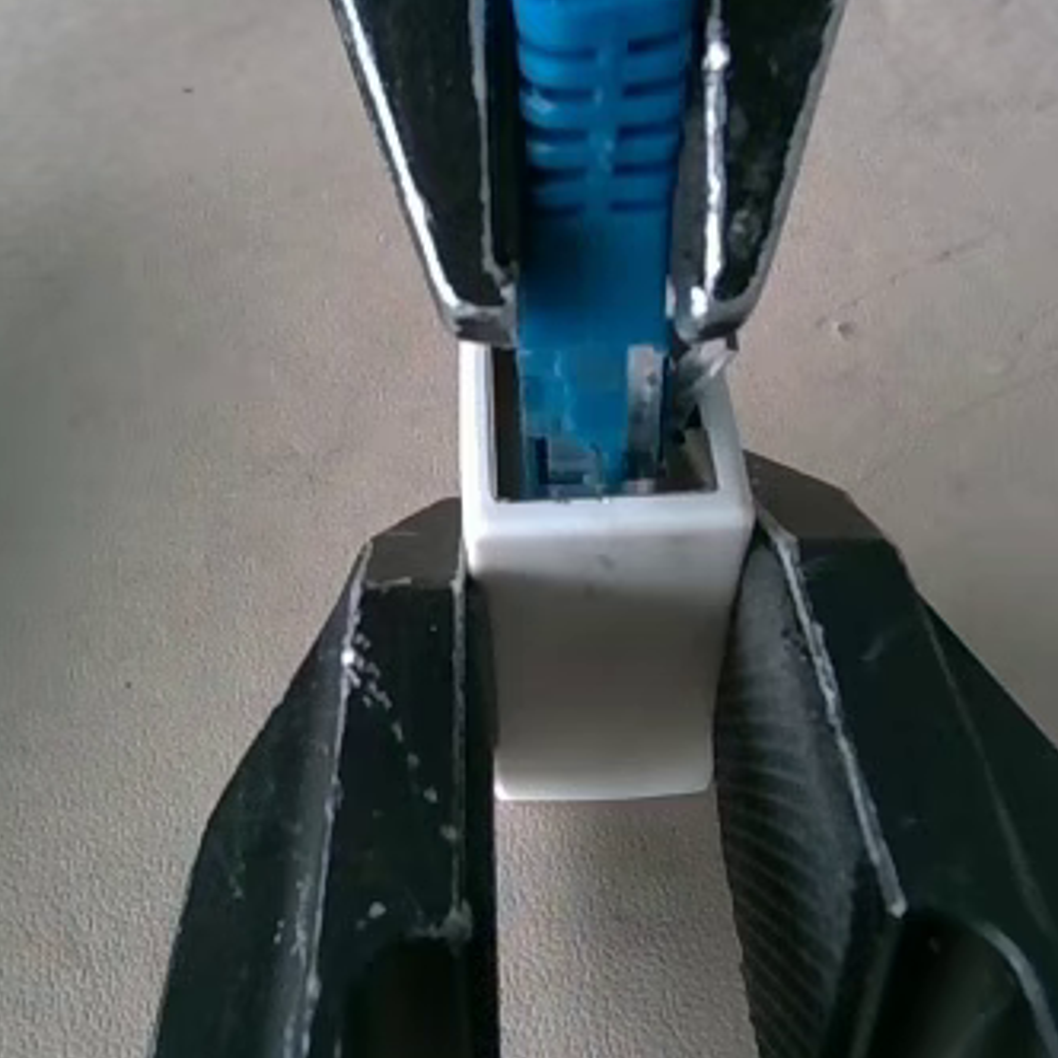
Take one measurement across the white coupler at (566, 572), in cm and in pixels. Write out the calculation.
Real span ≈ 1.7 cm
Opposite edges: (470, 572), (737, 572)
Span in the image = 737 - 470 = 267 px
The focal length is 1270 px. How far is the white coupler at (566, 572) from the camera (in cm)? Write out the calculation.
Depth = focal length · real span / span in the image = 1270 · 1.7 / 267 = 8.1 cm
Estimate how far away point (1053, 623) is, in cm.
10.7
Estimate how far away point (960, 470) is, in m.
0.118
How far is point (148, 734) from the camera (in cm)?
11.0
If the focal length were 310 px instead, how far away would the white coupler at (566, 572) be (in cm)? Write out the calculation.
Depth = focal length · real span / span in the image = 310 · 1.7 / 267 = 2.0 cm
